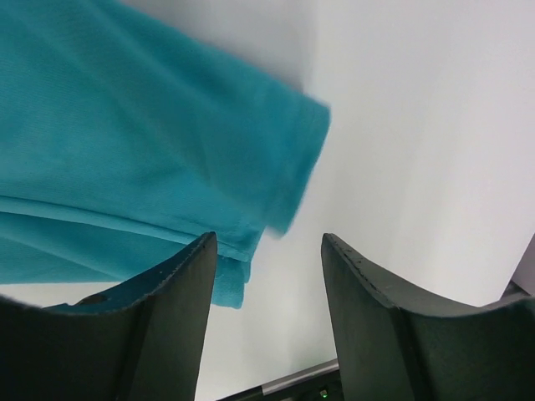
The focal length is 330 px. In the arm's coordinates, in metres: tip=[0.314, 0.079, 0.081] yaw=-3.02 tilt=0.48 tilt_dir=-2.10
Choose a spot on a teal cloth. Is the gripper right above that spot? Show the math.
Teal cloth: at (145, 141)
Where the gripper would land: (240, 181)
Gap right in the picture ~ -0.050 m
Gap up in the picture ~ 0.031 m
Picture right, in the arm's axes = (cos(yaw), sin(yaw)) = (cos(-3.02), sin(-3.02)) = (-0.993, -0.121)
Picture up, in the arm's axes = (-sin(yaw), cos(yaw)) = (0.121, -0.993)
Move = gap right * picture right + gap up * picture up = -0.050 * (-0.993, -0.121) + 0.031 * (0.121, -0.993) = (0.053, -0.025) m
New position = tip + move = (0.314, 0.079) + (0.053, -0.025) = (0.367, 0.054) m
Length of the move = sqrt(0.053**2 + (-0.025)**2) = 0.059 m
Lined up (within 0.02 m)? 0.059 >= 0.02, so no
